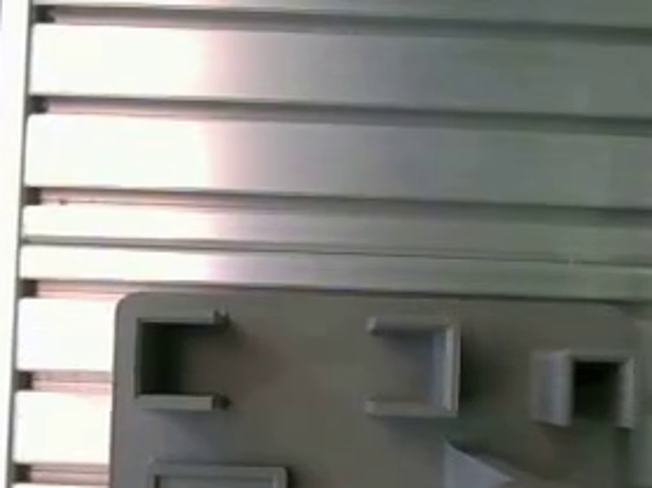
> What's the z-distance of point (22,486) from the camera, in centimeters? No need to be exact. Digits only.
39
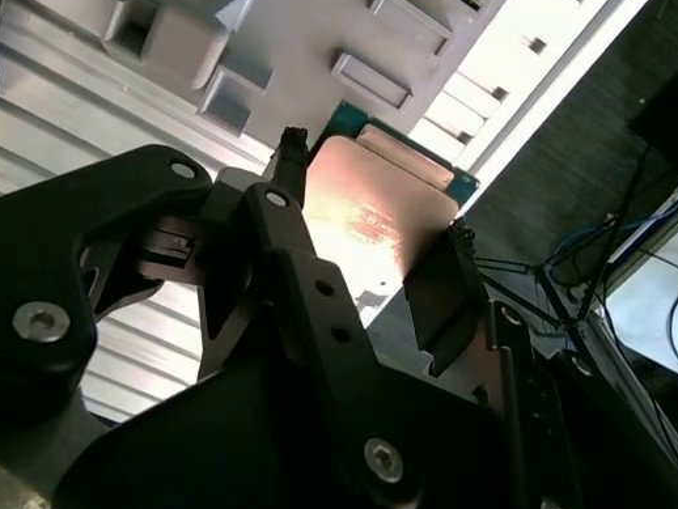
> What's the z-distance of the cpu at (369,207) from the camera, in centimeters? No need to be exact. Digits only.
14
